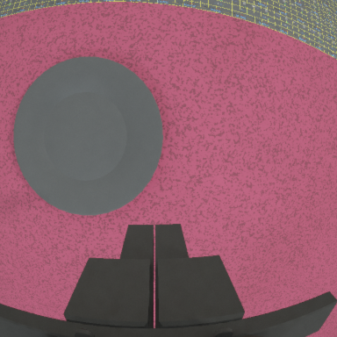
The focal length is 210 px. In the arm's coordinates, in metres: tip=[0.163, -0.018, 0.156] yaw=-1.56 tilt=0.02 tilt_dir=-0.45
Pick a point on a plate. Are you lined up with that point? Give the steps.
Plate: at (88, 135)
Going straight down, the gripper lands at: (154, 176)
Offset right in the picture ≈ -0.073 m
Offset up in the picture ≈ 0.050 m
Picture right, in the arm's axes = (cos(yaw), sin(yaw)) = (cos(-1.56), sin(-1.56)) = (0.011, -1.000)
Picture up, in the arm's axes = (-sin(yaw), cos(yaw)) = (1.000, 0.011)
Move = offset right * picture right + offset up * picture up = -0.073 * (0.011, -1.000) + 0.050 * (1.000, 0.011) = (0.049, 0.074) m
Target = tip + move = (0.163, -0.018) + (0.049, 0.074) = (0.212, 0.056) m
Length of the move = sqrt(0.049^2 + 0.074^2) = 0.089 m
Lined up (within 0.02 m)? 0.089 >= 0.02, so no
